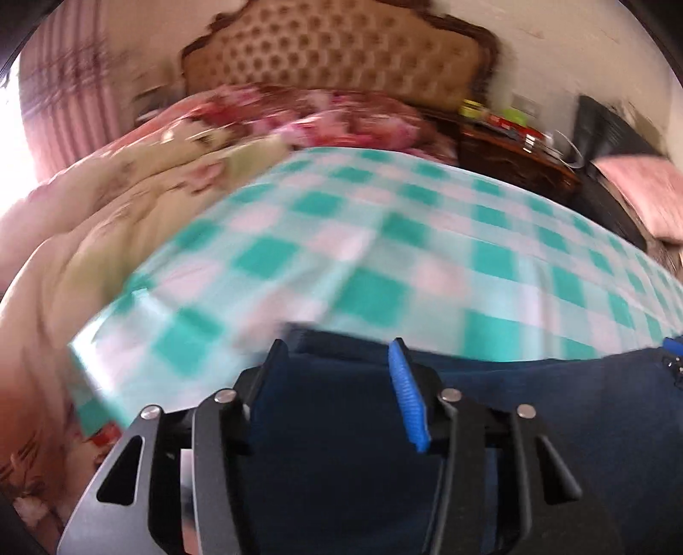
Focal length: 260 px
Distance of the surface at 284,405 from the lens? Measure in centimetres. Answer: 15.4 centimetres.
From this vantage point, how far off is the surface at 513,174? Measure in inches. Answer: 33.0 inches.
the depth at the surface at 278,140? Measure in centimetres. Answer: 53.3 centimetres.
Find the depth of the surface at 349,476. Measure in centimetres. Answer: 12.4 centimetres.
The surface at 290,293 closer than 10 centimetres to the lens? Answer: Nope.
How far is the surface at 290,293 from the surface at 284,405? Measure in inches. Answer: 4.0 inches.
